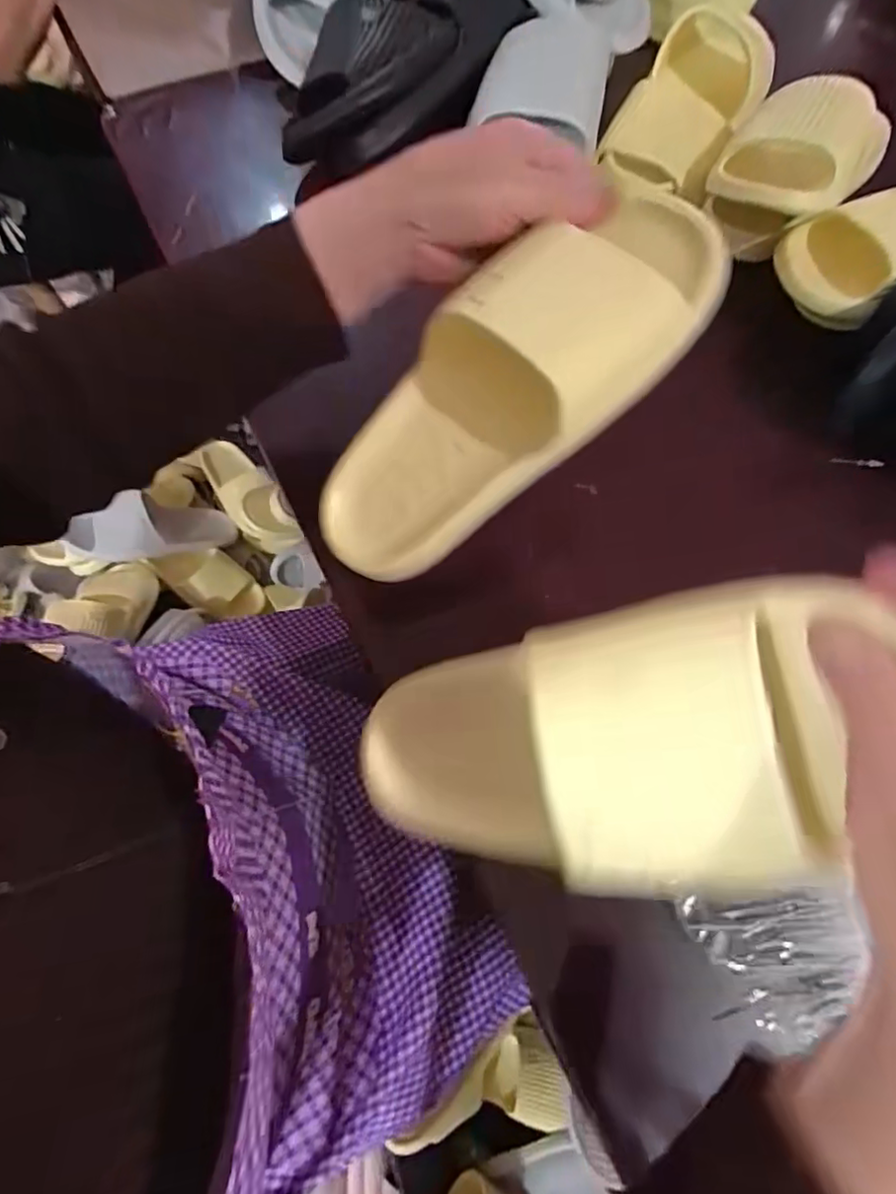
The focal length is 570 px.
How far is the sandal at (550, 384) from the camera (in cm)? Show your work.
Edges: (322, 536), (710, 218)
Physical size ≈ 25.4 cm
Apparent size = √((710 − 322)² + (536 − 218)²) = 502 px
Distance from the camera = focal length × physical size / apparent size = 570 × 25.4 / 502 = 28.8 cm
